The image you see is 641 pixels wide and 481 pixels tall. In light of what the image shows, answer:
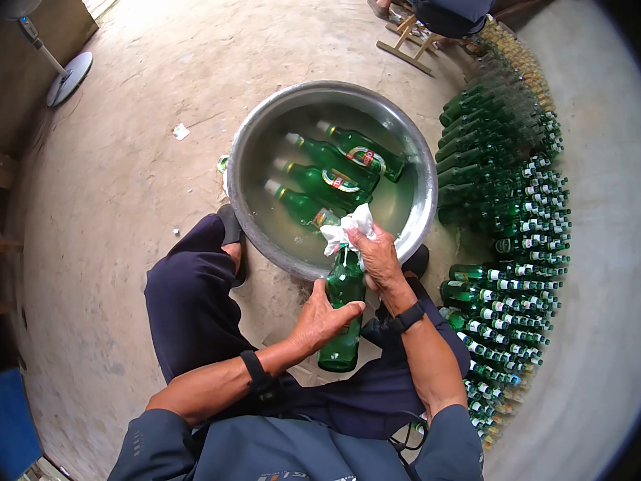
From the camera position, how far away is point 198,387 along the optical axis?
26.5 cm

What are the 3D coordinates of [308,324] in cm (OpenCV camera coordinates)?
(-1.7, 12.2, 34.6)

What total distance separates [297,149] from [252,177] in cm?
12.7

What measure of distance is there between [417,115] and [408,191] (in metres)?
0.589

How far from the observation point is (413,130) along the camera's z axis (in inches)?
20.61

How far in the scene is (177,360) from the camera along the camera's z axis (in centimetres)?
28.0

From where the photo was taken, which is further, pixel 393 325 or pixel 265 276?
pixel 265 276

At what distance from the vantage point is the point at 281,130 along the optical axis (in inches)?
20.97

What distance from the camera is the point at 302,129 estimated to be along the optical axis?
1.824 feet

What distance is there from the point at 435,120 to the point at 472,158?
0.337 meters

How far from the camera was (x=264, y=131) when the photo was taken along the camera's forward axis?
1.643ft

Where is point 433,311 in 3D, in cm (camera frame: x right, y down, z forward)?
(27.8, 17.2, 53.9)

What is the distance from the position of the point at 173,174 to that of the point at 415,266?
0.892 m

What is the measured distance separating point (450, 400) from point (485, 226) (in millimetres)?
904

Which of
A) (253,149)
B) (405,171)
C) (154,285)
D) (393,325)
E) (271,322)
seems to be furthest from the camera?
(271,322)

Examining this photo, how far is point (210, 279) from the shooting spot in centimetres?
30.6

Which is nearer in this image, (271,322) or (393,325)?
(393,325)

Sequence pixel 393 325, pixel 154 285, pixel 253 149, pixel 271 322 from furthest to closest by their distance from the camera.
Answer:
pixel 271 322, pixel 253 149, pixel 393 325, pixel 154 285

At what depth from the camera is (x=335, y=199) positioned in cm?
54.1

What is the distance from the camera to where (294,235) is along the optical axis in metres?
0.519

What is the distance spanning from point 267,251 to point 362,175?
0.281m

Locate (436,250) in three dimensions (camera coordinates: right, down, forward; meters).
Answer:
(0.446, 0.039, 0.873)

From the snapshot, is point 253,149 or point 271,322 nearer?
point 253,149
